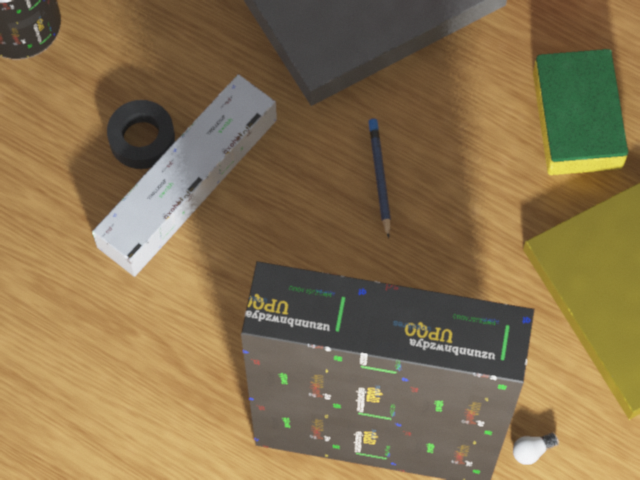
the depth at the box at pixel (185, 175) (cm)? 153 cm.
Measure the straight-line distance from the box at pixel (185, 175) to the sponge at pixel (580, 111). [cm] About 34 cm, straight-line.
What distance separates point (583, 322) from the camera (cm)? I'd say 149 cm.
What's the depth of point (234, 114) in this frame (cm)? Its depth is about 155 cm.
What's the depth of the sponge at pixel (580, 111) in this frame (cm)? 155 cm or so.
Could you work out the distance between point (60, 187) and the bulb at pixel (533, 447) (cm)? About 46 cm.
If I'm looking through this camera, how far away is the bulb at pixel (533, 447) (cm)? Roughly 146 cm.
